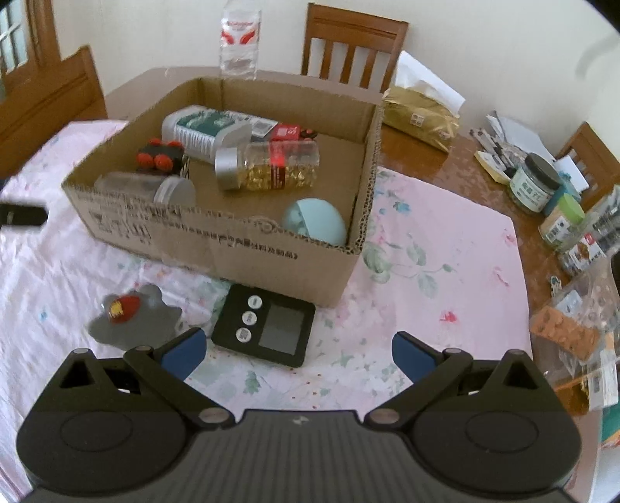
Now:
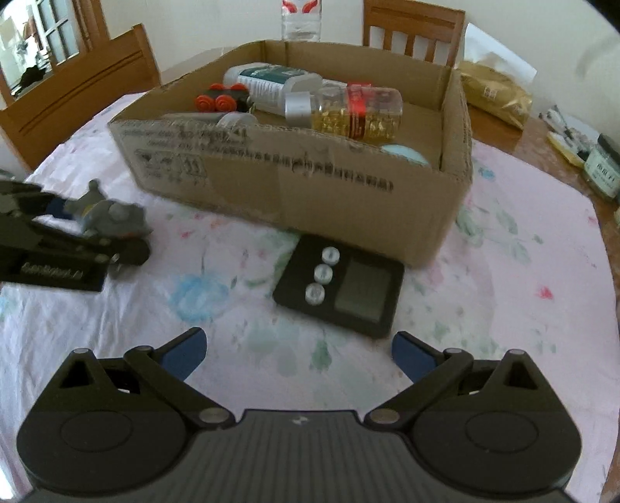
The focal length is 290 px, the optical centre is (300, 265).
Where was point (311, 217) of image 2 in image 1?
[237, 272]
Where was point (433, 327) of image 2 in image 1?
[339, 356]
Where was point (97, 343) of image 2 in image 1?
hidden
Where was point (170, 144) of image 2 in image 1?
[119, 211]
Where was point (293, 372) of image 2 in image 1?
[232, 396]
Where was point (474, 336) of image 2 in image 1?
[375, 361]
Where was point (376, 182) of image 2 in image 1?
[284, 253]
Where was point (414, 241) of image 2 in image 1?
[320, 291]
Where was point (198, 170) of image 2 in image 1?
[144, 232]
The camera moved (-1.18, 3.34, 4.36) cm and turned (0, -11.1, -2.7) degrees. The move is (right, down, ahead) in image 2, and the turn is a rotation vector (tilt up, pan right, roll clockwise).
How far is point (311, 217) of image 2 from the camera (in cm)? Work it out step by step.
Match in image 1: (237, 272)
Lens distortion: small
With the camera's turn undone = (237, 272) rotated by (0, 11.1, 2.7) degrees = (294, 270)
Parallax in y = 270 - 217 = 53 px
Pixels from centre = 270 - 265 = 5 px
Depth = (focal length * move down - pixels from centre * move ahead) / parallax = (290 * 3.34 - 5 * 4.36) / 53 = (968.6 - 21.8) / 53 = 946.8 / 53 = 17.9 cm
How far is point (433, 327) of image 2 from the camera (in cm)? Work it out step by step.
Match in image 1: (339, 356)
Lens distortion: too large to triangulate
Estimated depth: about 15.4 cm
